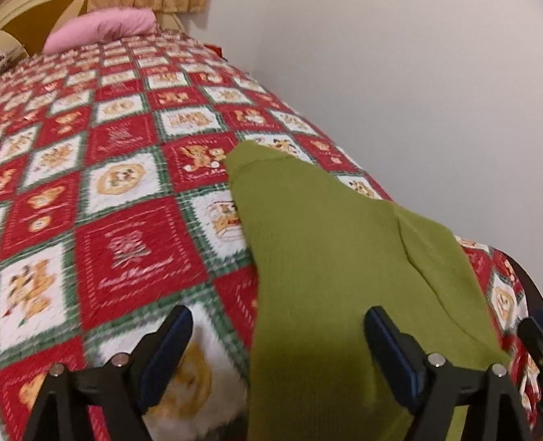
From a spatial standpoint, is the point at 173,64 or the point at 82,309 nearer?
the point at 82,309

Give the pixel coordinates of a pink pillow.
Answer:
[101, 27]

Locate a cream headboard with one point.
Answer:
[11,11]

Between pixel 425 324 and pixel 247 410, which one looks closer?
pixel 247 410

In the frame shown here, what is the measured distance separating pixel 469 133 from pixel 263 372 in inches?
46.96

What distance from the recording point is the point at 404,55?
2.848 feet

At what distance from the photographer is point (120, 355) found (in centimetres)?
6.6

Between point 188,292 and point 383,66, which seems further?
point 383,66

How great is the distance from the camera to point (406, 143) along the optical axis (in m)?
1.06

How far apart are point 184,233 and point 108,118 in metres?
0.25

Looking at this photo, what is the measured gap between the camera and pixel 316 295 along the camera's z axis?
0.422 ft

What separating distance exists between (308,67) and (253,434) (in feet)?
5.40

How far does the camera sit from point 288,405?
91 mm

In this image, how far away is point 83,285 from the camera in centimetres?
12.3

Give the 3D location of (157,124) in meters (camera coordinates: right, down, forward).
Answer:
(-0.148, -0.128, 0.284)

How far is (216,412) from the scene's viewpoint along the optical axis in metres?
0.10

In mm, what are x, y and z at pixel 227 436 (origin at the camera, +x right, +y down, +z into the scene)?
(-23, 107, 88)

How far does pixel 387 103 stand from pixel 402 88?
0.399ft

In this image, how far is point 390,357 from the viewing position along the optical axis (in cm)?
7.9

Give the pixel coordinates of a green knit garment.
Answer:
[336, 266]

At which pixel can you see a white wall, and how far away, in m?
[405,88], 0.948 m
